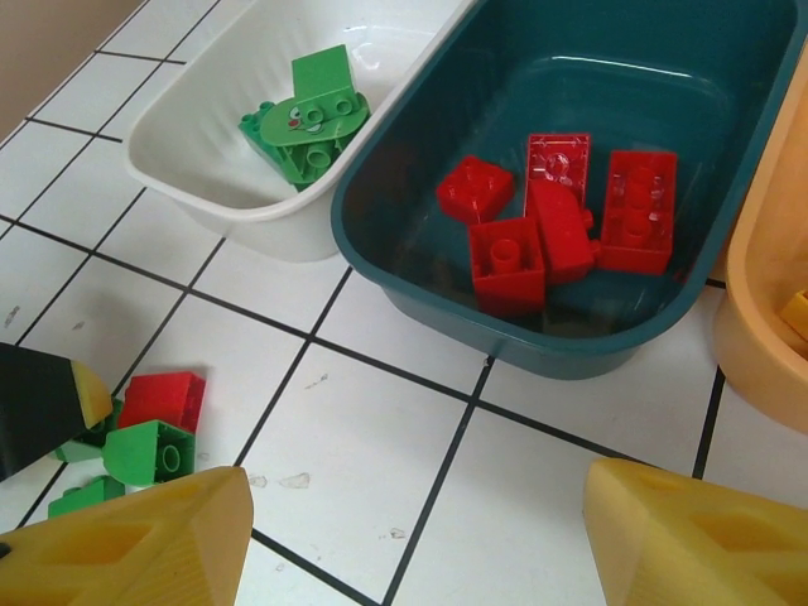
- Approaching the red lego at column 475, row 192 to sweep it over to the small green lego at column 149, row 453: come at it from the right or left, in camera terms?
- right
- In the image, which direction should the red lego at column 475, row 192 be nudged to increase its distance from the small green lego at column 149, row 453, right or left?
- right
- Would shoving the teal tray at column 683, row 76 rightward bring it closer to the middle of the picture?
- no
